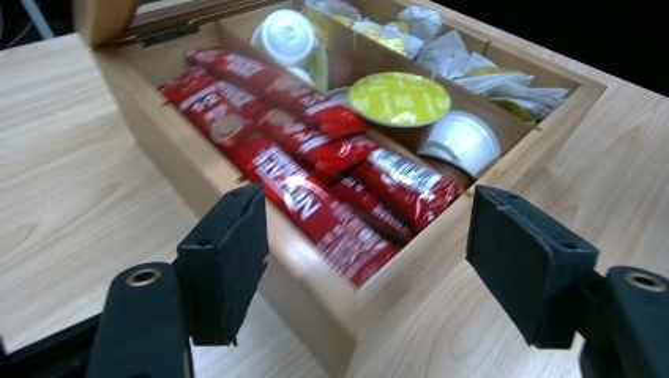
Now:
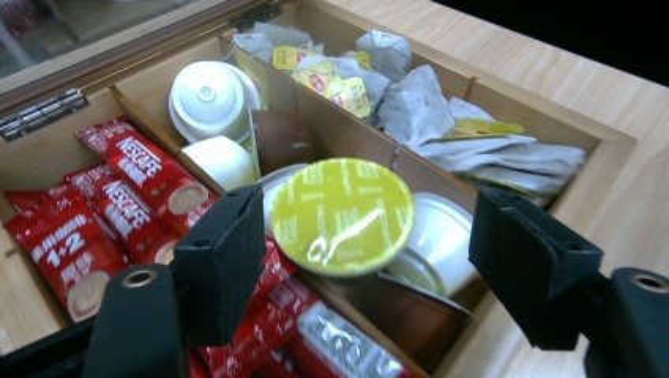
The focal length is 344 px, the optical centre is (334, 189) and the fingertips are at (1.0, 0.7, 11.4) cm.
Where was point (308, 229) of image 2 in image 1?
[376, 103]
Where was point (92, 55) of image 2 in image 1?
out of view
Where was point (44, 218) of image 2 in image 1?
[187, 85]
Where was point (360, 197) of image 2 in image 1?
[411, 90]
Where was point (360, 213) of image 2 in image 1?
[412, 98]
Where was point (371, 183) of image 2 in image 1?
[418, 85]
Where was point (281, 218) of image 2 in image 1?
[356, 97]
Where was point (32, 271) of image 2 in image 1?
[181, 114]
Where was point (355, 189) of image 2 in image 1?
[407, 86]
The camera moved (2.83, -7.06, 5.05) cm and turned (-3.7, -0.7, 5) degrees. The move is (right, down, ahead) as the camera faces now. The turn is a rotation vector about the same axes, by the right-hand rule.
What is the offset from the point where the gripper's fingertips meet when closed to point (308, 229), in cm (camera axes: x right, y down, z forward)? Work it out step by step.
Same point in image 1: (376, 103)
Lens distortion: small
Corrected for the turn = (376, 103) rotated by (3.7, 0.7, -5) degrees = (372, 75)
Shift in y = 75 - 229 = -154 px
Pixels from centre = 75 - 189 = -114 px
Depth = (focal length × move down - pixels from centre × move ahead) / shift = (344 × (-7.06) - (-114) × 5.05) / (-154) = (-2428.64 - (-575.7)) / (-154) = -1852.94 / (-154) = 12.0 cm
Right of the camera = (x - centre x) × depth / focal length = (308 - 334) × 12.0 / 344 = -0.9 cm
Down from the camera = (y - centre y) × depth / focal length = (229 - 189) × 12.0 / 344 = 1.4 cm
Offset = (right, down, depth) - fingertips = (-0.9, 1.4, 12.0) - (1.0, 0.7, 11.4) = (-1.9, 0.7, 0.6) cm
Would closing now pinch that exact spot? yes
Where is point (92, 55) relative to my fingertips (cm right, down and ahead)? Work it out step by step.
Same point in image 1: out of view, so can't triangulate
Estimated depth ≈ 17.8 cm
Right of the camera ≈ -12.7 cm
Down from the camera ≈ -7.0 cm
Offset = (right, down, depth) - fingertips = (-12.7, -7.0, 17.8) - (1.0, 0.7, 11.4) = (-13.7, -7.7, 6.4) cm
Would closing now pinch that exact spot? no
